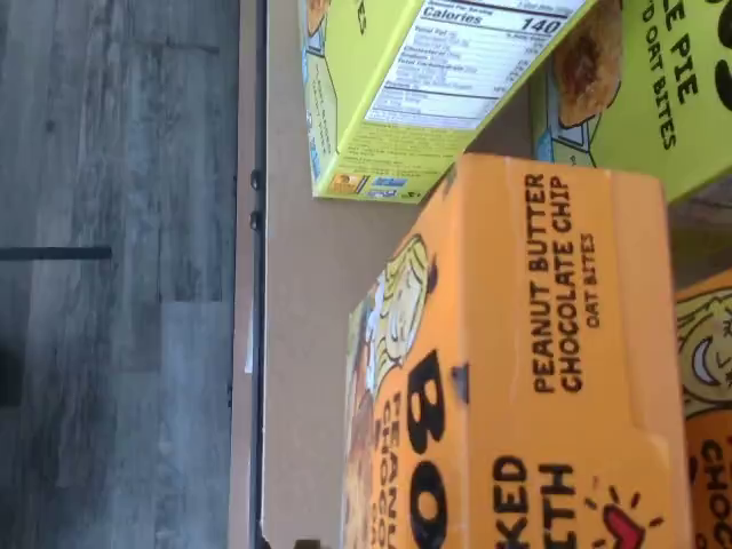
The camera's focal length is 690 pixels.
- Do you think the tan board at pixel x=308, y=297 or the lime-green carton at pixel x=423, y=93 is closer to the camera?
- The nearer one is the lime-green carton.
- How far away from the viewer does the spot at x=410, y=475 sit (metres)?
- It's 0.158 metres away.
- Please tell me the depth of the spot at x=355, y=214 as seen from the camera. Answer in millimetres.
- The depth is 300 millimetres.
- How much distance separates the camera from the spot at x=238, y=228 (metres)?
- 0.972 metres, roughly.
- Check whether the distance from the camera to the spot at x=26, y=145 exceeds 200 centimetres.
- no
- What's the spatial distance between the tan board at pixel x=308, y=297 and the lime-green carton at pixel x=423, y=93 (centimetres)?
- Roughly 10.4 centimetres.
